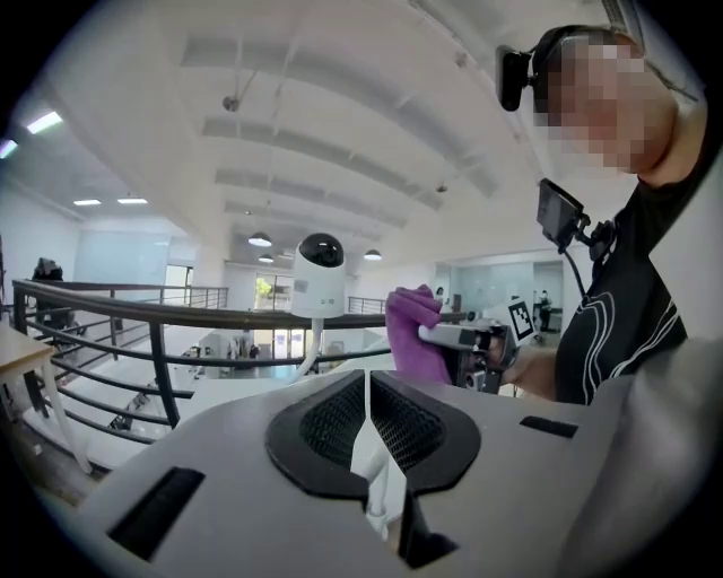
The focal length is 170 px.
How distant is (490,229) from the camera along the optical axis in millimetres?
3434

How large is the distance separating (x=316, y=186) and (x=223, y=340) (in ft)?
24.00

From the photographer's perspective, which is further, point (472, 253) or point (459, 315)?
point (472, 253)

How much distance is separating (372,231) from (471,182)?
3805 millimetres

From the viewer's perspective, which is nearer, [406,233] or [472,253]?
[472,253]

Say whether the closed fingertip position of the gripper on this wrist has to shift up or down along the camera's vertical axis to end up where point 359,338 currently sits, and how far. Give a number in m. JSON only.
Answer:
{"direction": "down", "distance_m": 2.193}

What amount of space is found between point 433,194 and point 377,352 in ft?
14.40

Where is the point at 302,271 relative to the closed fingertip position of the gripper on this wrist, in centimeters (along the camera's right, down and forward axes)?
(-9.4, -7.4, 10.5)

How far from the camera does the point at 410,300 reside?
0.23 meters

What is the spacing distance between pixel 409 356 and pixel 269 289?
23.668 ft

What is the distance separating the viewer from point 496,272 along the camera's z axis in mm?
4535

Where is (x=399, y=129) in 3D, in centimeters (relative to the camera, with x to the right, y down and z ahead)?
(50.4, -251.4, 211.1)

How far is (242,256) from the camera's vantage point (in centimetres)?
566.3

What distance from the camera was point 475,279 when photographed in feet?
16.85

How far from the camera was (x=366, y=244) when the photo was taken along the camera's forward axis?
22.896ft

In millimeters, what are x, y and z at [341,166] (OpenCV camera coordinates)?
(-523, -2445, 3014)

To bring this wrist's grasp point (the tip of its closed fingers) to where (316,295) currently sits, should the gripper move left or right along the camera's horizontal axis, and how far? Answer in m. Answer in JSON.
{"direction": "left", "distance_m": 0.073}

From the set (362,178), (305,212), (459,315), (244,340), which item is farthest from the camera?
(244,340)

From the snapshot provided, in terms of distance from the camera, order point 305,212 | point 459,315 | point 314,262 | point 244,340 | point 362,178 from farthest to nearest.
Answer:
1. point 244,340
2. point 305,212
3. point 362,178
4. point 459,315
5. point 314,262

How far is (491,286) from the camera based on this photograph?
4.65 meters

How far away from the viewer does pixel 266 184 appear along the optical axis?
348.2 cm

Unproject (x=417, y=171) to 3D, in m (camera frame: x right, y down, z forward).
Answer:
(1.069, -2.496, 3.175)

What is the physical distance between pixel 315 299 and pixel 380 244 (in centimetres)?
683.6

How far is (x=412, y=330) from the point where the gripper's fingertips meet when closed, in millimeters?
127

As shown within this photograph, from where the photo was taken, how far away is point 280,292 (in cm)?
642.7

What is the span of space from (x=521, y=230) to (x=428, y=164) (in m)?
2.44

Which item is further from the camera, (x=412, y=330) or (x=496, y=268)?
(x=496, y=268)
